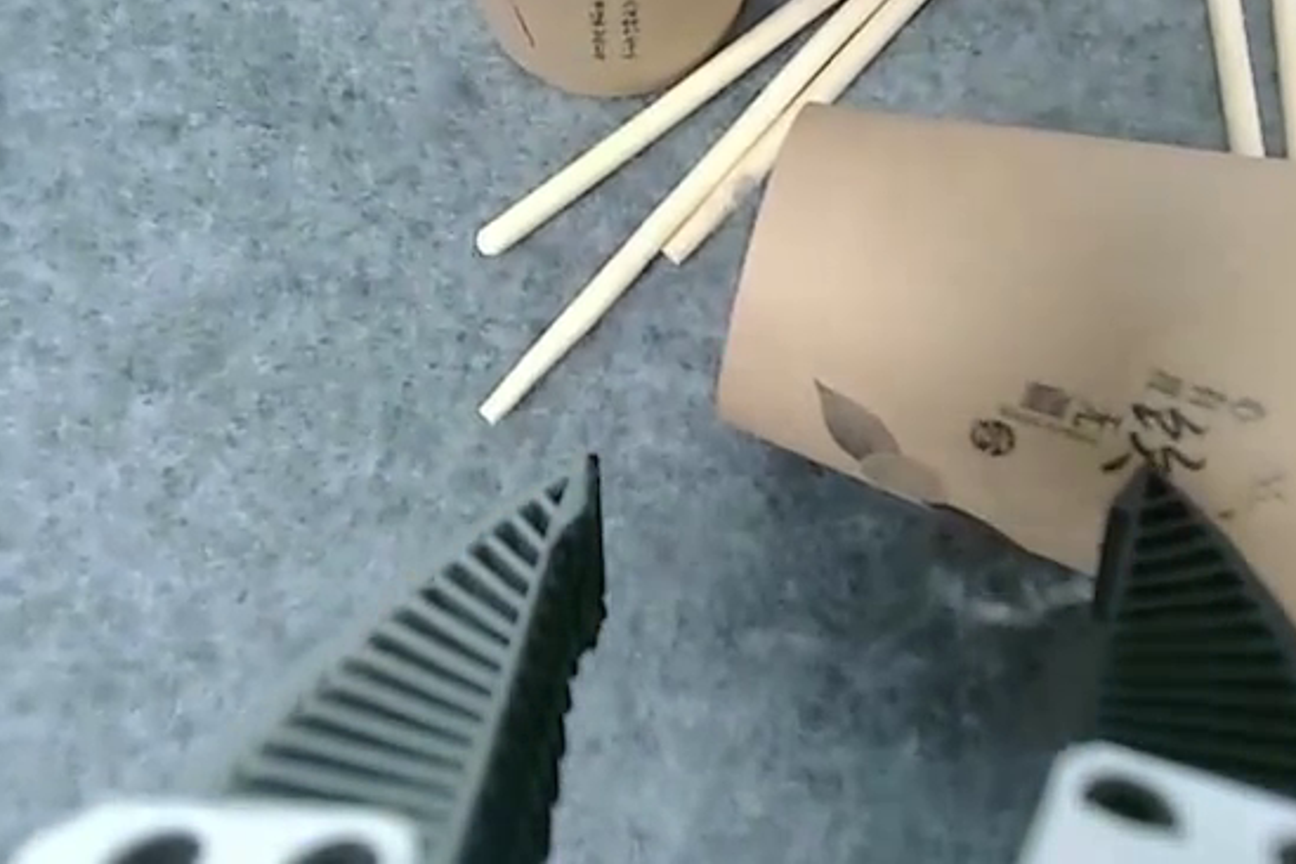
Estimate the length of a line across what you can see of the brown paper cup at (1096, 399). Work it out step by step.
Physical span: about 5.5 cm
Edges: (1081, 567), (1121, 142)
Span in the image = sqrt((1121 - 1081)^2 + (567 - 142)^2) = 427 px
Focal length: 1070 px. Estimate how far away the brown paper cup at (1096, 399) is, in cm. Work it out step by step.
Distance from the camera = focal length * physical span / span in the image = 1070 * 5.5 / 427 = 13.8 cm
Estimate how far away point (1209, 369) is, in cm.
12.4
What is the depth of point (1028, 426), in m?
0.133
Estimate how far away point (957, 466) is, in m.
0.139
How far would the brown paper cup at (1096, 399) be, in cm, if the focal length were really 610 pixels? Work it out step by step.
Distance from the camera = focal length * physical span / span in the image = 610 * 5.5 / 427 = 7.9 cm
